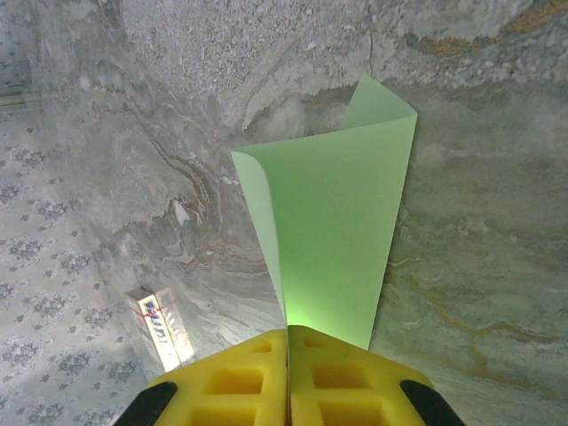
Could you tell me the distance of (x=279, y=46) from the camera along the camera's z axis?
0.118 metres

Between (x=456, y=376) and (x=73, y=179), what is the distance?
592mm

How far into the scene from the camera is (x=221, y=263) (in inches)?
8.40

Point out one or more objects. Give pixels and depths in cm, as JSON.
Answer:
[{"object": "grey marbled bench", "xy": [461, 266], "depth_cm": 9.4}]

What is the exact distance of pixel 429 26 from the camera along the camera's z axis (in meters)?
0.080

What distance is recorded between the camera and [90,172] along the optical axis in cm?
42.6

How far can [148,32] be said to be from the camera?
0.614 feet

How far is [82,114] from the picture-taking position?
36.3 centimetres

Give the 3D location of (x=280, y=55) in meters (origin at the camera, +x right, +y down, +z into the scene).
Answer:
(-0.002, -0.055, 0.119)

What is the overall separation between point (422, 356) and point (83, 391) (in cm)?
71.5

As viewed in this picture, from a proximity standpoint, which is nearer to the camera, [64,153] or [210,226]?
[210,226]

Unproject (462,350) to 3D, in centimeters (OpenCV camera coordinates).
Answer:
(5.3, 4.1, 10.2)

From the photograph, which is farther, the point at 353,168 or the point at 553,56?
the point at 353,168

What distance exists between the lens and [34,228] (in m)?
0.652

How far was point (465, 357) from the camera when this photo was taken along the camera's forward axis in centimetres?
10.3

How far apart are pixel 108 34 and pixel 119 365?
63.5 centimetres

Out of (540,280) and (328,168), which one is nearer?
(540,280)

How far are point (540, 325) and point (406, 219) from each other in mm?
41
